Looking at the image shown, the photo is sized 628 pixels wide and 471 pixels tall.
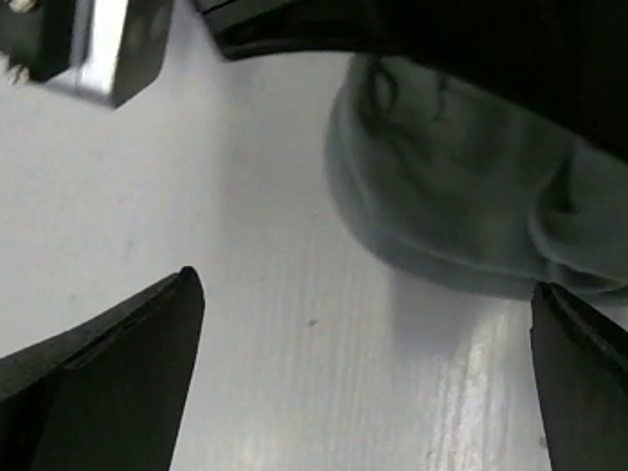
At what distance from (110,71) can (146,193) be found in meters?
0.086

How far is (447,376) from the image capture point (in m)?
0.220

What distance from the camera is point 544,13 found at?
0.150 metres

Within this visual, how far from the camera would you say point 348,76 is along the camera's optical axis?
223 millimetres

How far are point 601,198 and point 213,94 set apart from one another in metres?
0.138

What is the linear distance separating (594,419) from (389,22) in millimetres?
96

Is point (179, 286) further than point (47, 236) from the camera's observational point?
No

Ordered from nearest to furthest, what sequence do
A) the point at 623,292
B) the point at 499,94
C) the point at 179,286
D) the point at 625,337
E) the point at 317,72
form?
the point at 625,337
the point at 179,286
the point at 499,94
the point at 623,292
the point at 317,72

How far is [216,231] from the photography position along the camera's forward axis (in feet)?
0.824

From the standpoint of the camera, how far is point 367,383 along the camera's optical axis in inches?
9.10

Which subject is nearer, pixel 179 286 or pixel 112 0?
pixel 179 286

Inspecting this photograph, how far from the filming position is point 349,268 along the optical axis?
0.760 ft

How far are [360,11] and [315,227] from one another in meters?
0.095

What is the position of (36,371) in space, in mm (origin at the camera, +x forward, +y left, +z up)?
(94, 35, -17)

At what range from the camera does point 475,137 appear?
0.206 meters

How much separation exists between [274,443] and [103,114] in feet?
0.441

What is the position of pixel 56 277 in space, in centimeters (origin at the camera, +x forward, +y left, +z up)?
(28.1, 9.7, -1.6)

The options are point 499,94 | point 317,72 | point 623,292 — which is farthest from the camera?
point 317,72

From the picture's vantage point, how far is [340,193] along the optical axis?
0.759ft

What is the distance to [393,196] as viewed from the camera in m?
0.213

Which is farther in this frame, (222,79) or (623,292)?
(222,79)

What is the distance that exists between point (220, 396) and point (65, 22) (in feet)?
0.448

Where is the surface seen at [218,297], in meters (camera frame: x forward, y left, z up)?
(0.252, 0.033, -0.022)
